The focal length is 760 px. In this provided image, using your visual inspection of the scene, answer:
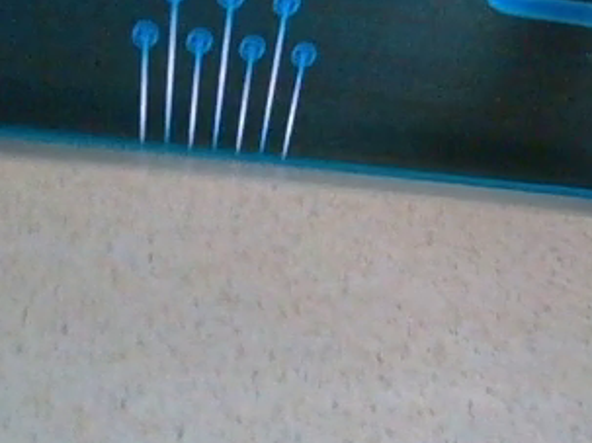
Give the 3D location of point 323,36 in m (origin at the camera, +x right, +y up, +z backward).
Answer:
(0.020, 0.130, -0.533)

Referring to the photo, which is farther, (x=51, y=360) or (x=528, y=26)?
(x=528, y=26)

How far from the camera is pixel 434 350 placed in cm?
49.2

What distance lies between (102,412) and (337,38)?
292 mm

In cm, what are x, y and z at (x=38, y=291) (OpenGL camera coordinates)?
(-15.8, -4.3, -47.7)

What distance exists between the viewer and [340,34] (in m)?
0.53

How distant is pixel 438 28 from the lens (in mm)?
529

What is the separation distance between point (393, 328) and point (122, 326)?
0.17 metres

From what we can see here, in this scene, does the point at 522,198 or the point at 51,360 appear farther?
the point at 522,198

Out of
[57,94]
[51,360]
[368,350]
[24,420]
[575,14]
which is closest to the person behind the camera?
[24,420]

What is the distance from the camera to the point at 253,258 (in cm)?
52.2

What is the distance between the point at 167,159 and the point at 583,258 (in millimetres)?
325

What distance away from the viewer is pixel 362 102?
575mm

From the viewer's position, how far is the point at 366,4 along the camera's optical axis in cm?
51.6

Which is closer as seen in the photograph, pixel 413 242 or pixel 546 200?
pixel 413 242

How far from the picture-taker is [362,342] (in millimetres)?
487

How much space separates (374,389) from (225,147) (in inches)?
9.29

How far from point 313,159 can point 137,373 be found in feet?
0.79

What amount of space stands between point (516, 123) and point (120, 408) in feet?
1.20

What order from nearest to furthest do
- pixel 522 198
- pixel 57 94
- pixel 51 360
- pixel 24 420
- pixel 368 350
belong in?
pixel 24 420, pixel 51 360, pixel 368 350, pixel 57 94, pixel 522 198

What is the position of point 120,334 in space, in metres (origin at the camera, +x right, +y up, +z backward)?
(-0.106, -0.069, -0.465)

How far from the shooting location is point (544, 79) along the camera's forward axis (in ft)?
1.85

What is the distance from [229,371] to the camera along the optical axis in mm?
458
